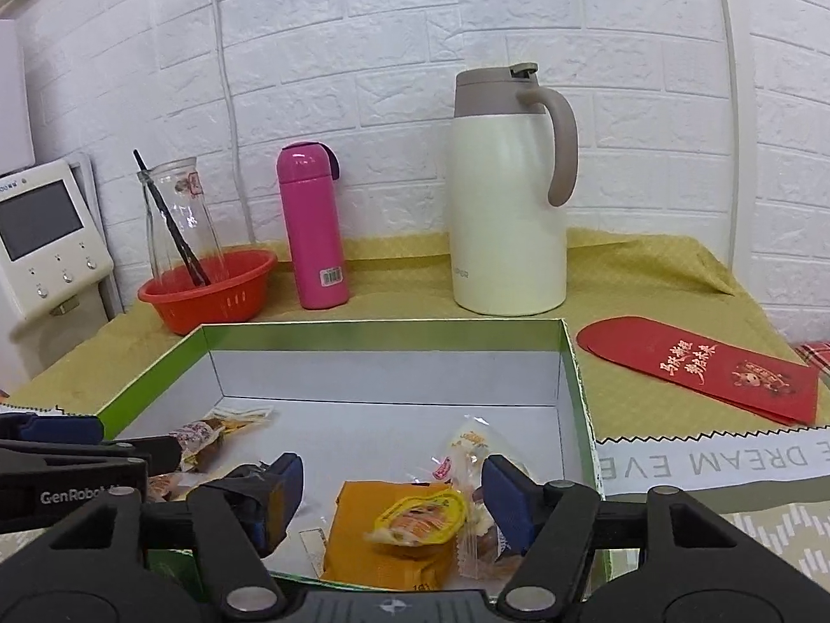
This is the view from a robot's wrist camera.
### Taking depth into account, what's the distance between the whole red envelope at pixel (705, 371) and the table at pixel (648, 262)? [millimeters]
228

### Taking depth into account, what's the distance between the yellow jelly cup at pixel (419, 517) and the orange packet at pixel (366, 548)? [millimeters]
26

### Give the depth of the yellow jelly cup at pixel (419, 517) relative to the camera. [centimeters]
18.5

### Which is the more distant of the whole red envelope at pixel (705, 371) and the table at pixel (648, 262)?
table

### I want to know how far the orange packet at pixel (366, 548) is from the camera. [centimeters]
18.6

